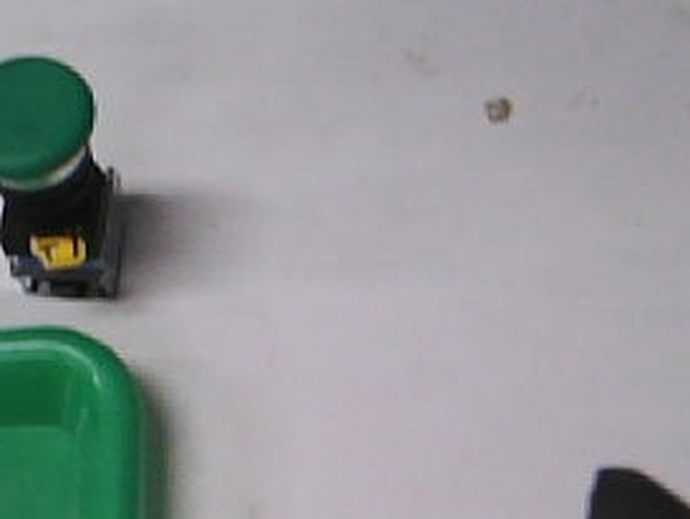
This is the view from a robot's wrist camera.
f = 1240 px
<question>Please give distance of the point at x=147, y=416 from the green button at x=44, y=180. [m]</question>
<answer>0.079 metres.</answer>
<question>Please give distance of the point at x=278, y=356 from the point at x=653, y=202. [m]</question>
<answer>0.126 metres.</answer>
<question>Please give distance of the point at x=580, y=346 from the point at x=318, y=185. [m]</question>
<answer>0.094 metres.</answer>
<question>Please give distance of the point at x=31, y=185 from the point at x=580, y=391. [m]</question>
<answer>0.166 metres.</answer>
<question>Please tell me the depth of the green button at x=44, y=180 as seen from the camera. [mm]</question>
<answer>322 millimetres.</answer>
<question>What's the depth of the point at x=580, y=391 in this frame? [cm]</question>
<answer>36.6 centimetres.</answer>
